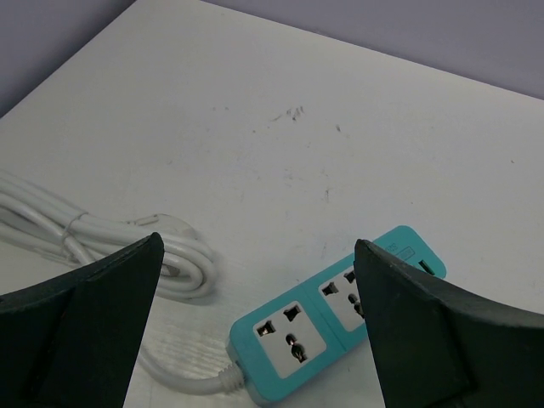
| distance, fingertips to the teal power strip at (287, 340) | 0.080 m |
